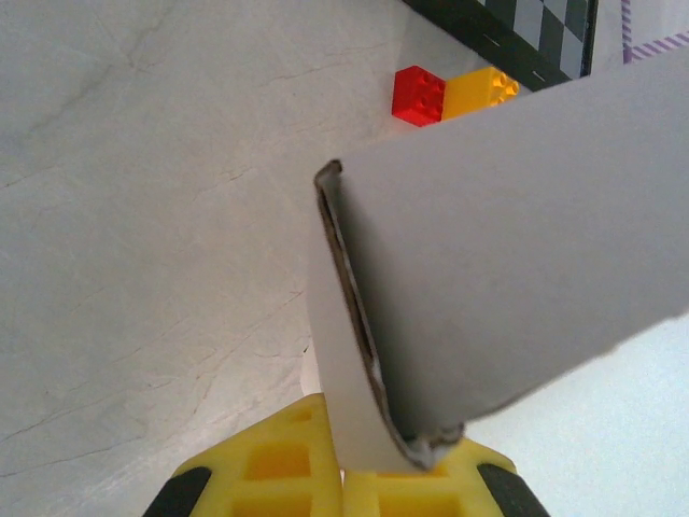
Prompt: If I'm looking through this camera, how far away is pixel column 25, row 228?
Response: 17.7 cm

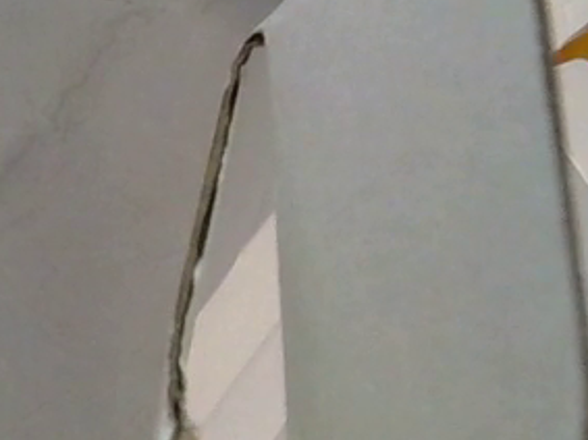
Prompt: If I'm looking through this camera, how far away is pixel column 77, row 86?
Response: 31.3 cm

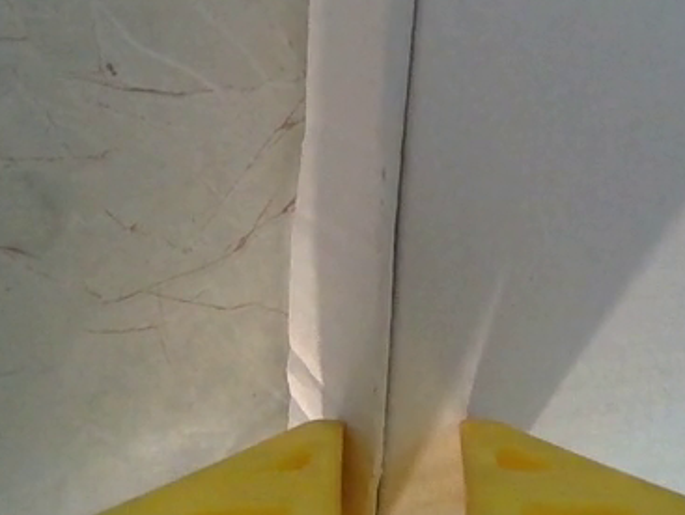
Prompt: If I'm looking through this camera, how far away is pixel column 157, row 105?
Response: 9.8 cm

